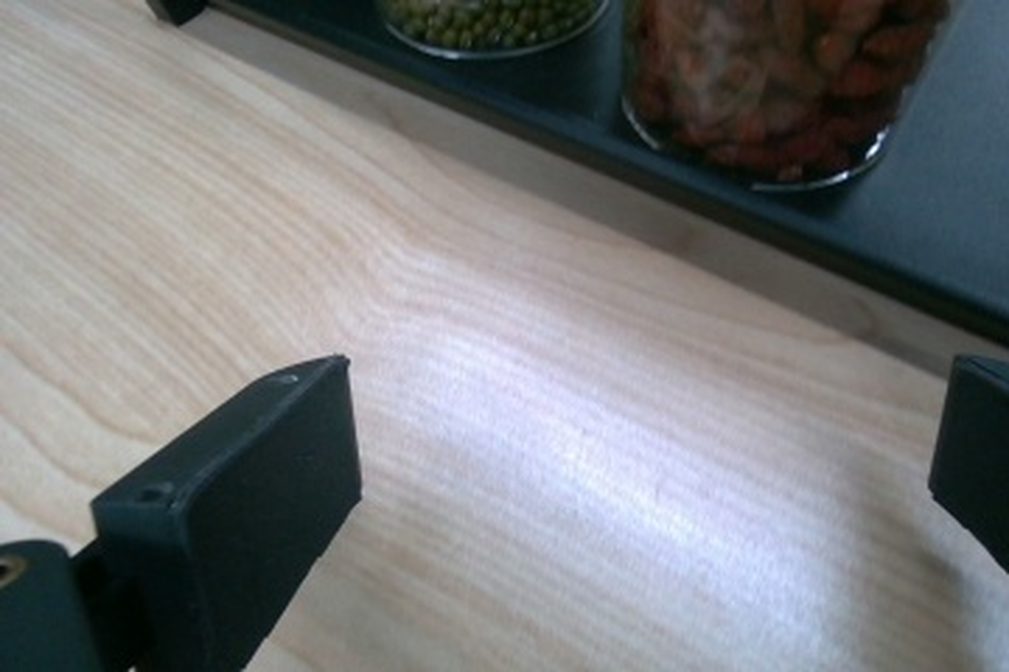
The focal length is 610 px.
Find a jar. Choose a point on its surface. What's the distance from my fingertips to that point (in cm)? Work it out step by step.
Where the fingertips would meet: at (641, 370), depth ≈ 11.2 cm
Jar: at (766, 79), depth ≈ 10.7 cm
Forward = object depth − fingertip depth = 10.7 − 11.2 = -0.5 cm
Right of the fingertips ≈ 2.2 cm
Down from the fingertips ≈ -5.2 cm
Distance = √(forward² + right² + down²) = √((-0.5)² + 2.2² + (-5.2)²) = 5.7 cm
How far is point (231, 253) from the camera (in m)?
0.14
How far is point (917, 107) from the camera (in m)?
0.14
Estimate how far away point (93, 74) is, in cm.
17.3
